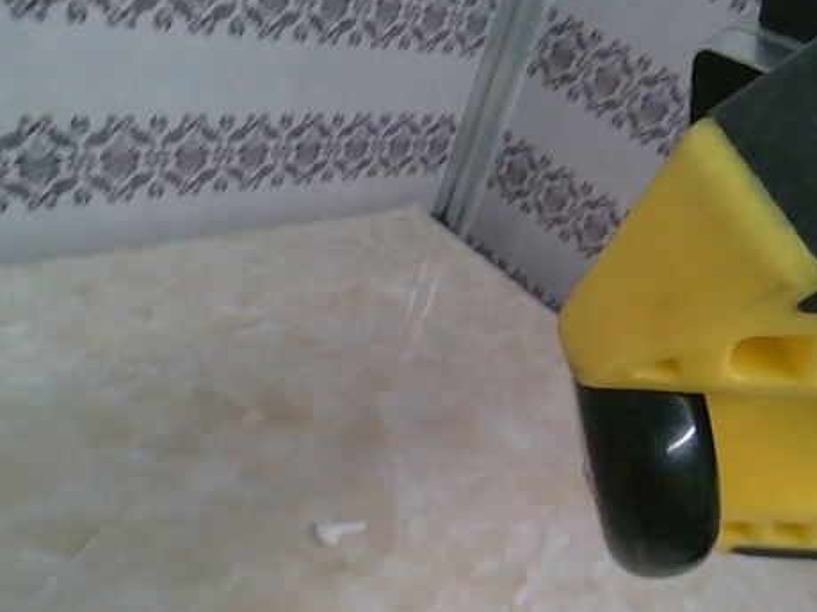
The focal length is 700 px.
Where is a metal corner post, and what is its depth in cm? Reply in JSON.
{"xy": [511, 86], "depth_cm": 76.3}
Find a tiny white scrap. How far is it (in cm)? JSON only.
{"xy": [339, 532], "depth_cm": 43.0}
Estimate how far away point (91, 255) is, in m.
0.572
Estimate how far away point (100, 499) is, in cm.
39.7
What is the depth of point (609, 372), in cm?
10.8
